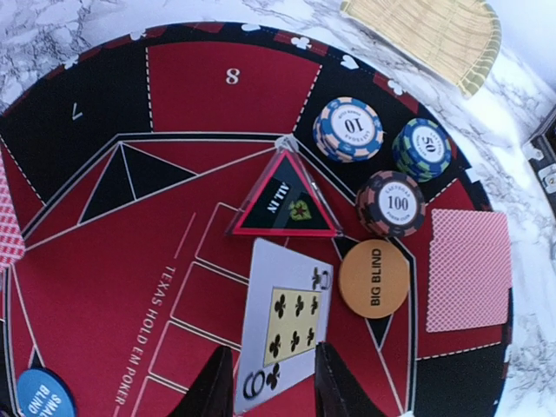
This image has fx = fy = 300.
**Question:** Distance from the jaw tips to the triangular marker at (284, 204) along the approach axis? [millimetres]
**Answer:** 96 millimeters

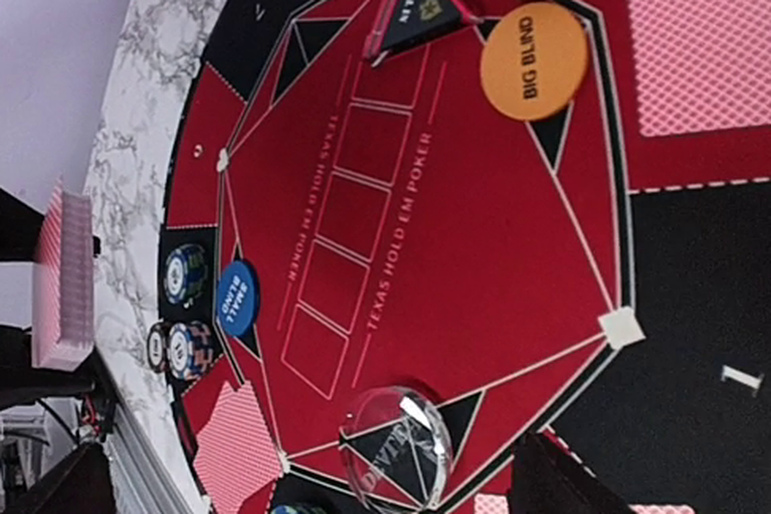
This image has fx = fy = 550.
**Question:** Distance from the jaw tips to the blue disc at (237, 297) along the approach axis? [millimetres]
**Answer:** 216 millimeters

